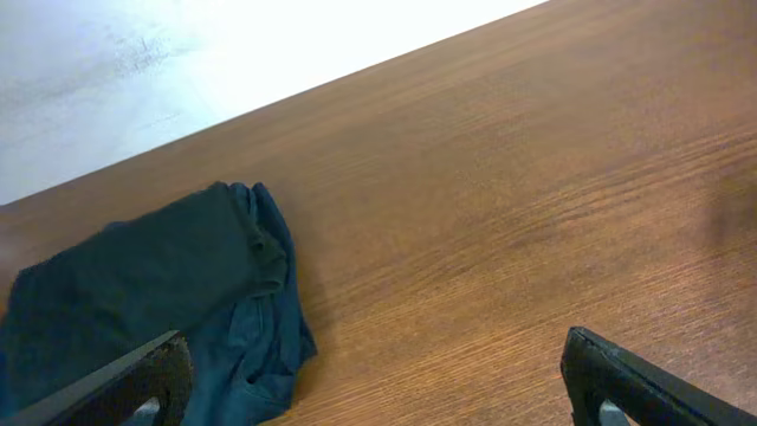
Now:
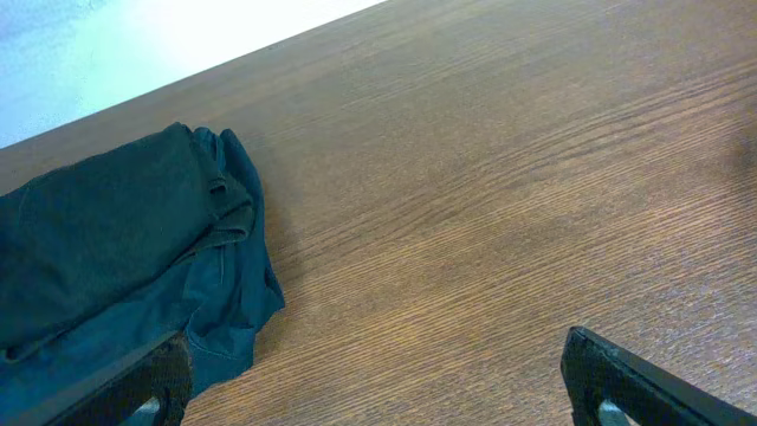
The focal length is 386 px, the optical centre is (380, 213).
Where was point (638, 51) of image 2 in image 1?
[628, 119]
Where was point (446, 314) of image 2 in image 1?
[459, 363]
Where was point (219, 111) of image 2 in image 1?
[249, 161]
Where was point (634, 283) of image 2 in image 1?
[622, 340]
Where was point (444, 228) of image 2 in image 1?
[456, 284]
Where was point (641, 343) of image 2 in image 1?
hidden
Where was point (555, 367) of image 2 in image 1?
[553, 414]
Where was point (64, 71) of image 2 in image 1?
[107, 121]
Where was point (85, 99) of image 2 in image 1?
[123, 145]
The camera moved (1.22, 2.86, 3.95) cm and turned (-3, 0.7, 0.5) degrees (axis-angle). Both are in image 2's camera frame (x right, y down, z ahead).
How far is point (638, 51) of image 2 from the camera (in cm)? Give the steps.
Match in image 1: (628, 119)
Lens distortion: small
With the camera's turn undone = (628, 119) rotated by (3, -0.7, -0.5) degrees = (624, 96)
Parallax in y = 96 - 51 = 45 px
Pixels from centre = 96 - 213 = -117 px
Depth = (focal length · move down - pixels from centre · move ahead) / parallax = (386 · 2.86 - (-117) · 3.95) / 45 = (1103.96 - (-462.15)) / 45 = 1566.11 / 45 = 34.8 cm
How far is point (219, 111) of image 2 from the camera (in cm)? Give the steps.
Match in image 1: (249, 161)
Lens distortion: small
With the camera's turn undone = (249, 161) rotated by (3, -0.7, -0.5) degrees = (242, 141)
Parallax in y = 141 - 111 = 30 px
Pixels from centre = 141 - 213 = -72 px
Depth = (focal length · move down - pixels from centre · move ahead) / parallax = (386 · 2.86 - (-72) · 3.95) / 30 = (1103.96 - (-284.4)) / 30 = 1388.36 / 30 = 46.3 cm
